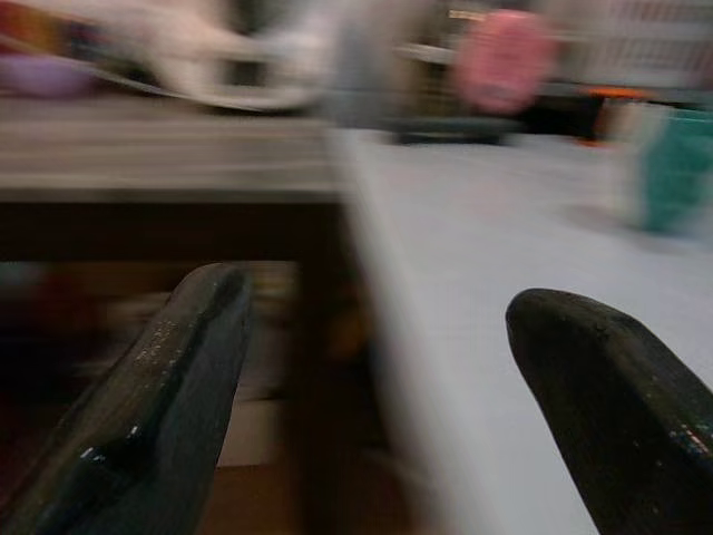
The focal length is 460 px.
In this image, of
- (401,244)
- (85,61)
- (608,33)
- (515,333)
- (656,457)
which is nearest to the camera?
(656,457)

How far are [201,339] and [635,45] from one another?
36.46 inches

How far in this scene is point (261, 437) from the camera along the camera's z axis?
93.0cm

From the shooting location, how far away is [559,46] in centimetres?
77.3

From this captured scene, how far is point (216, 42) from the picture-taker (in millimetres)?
799

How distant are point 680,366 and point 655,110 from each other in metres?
0.34

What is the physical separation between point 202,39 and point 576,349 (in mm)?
891

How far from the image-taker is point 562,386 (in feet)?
0.27

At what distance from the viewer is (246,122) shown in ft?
2.46

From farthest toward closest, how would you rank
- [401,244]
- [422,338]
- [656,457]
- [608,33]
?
[608,33] → [401,244] → [422,338] → [656,457]

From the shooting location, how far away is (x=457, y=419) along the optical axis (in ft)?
0.60

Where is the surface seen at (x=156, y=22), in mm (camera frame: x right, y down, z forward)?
(-416, -499, 916)

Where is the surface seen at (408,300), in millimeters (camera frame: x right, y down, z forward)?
(29, 20, 268)

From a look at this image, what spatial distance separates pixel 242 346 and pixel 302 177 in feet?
1.33

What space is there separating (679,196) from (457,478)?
30.4cm

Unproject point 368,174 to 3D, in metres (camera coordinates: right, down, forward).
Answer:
(0.009, -0.103, 0.506)

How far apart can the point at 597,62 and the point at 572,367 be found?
2.826ft

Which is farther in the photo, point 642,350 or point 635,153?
point 635,153

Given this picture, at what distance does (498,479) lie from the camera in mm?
158

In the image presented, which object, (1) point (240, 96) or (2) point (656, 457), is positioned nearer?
(2) point (656, 457)

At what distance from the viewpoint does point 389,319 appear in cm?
25.4

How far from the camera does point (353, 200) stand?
43.0 centimetres

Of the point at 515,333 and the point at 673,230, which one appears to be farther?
the point at 673,230
